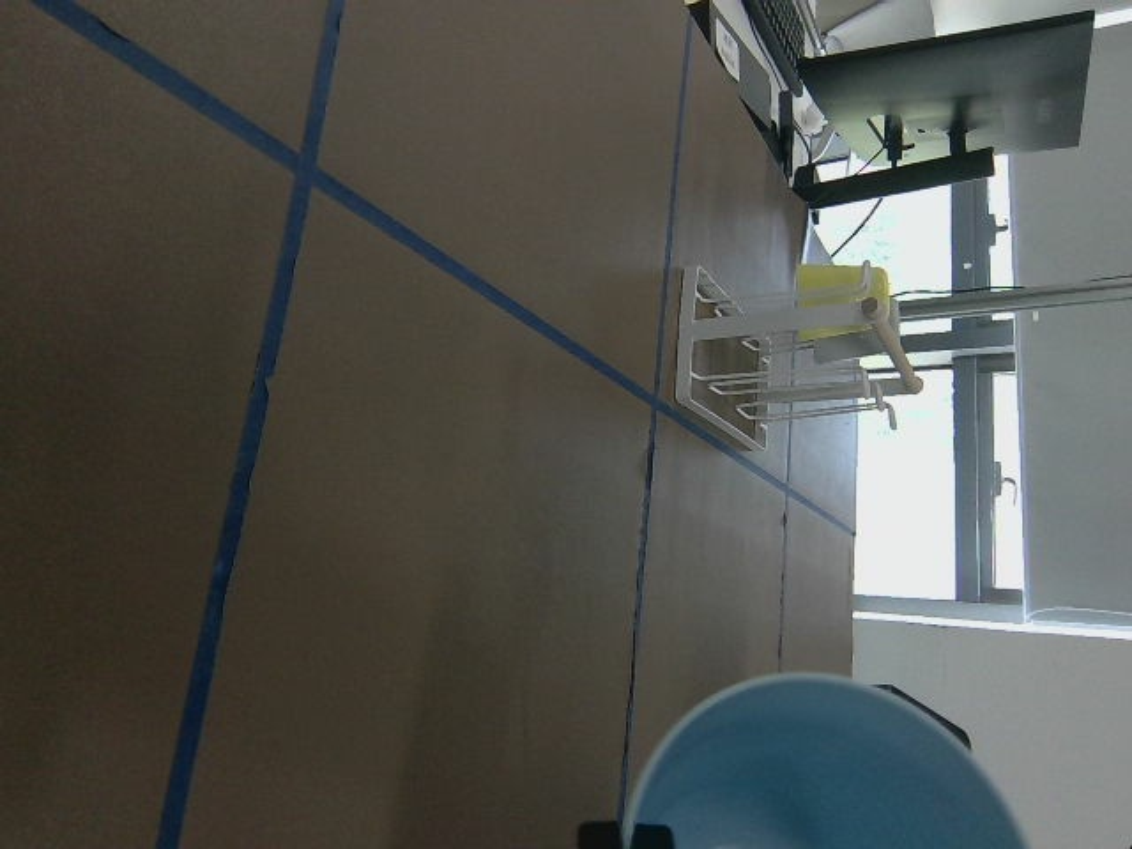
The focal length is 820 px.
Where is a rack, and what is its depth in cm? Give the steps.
Position in the image: (717, 354)
Edge pixels: (677, 359), (905, 354)
Span in pixels = √((905 - 677)² + (359 - 354)²) = 228 px
Physical span ≈ 21.2 cm
Distance from the camera = focal length × physical span / span in pixels = 820 × 21.2 / 228 = 76.2 cm
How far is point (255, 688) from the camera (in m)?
0.351
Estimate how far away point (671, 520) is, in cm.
73.1
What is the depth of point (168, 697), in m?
0.318
